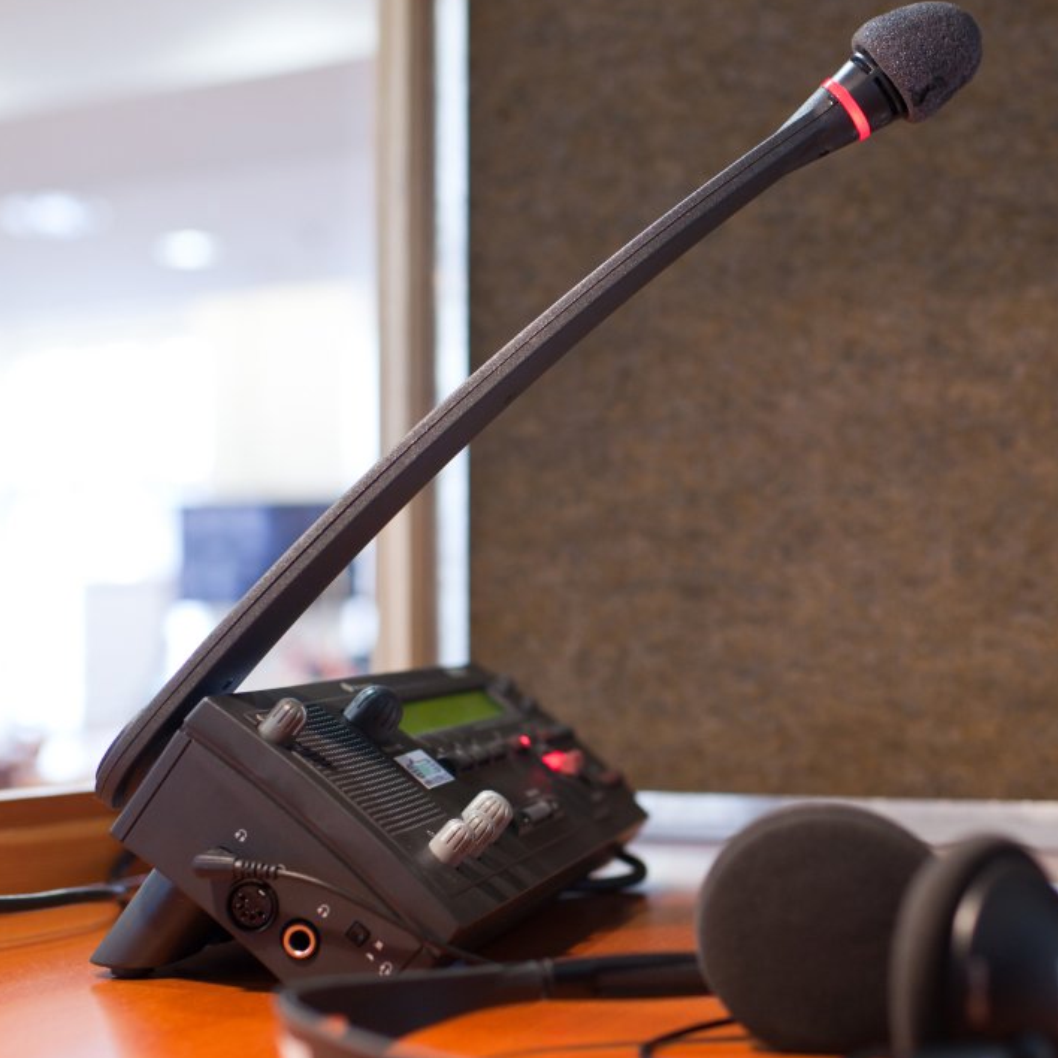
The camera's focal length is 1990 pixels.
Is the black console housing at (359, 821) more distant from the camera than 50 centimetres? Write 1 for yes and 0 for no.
1

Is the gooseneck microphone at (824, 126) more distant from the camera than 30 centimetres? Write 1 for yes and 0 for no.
1

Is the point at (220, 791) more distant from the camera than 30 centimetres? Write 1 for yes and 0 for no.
1

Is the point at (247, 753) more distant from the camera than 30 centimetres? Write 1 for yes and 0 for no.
1

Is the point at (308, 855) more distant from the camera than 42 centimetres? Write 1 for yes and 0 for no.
1

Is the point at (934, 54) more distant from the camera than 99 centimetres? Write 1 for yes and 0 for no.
0

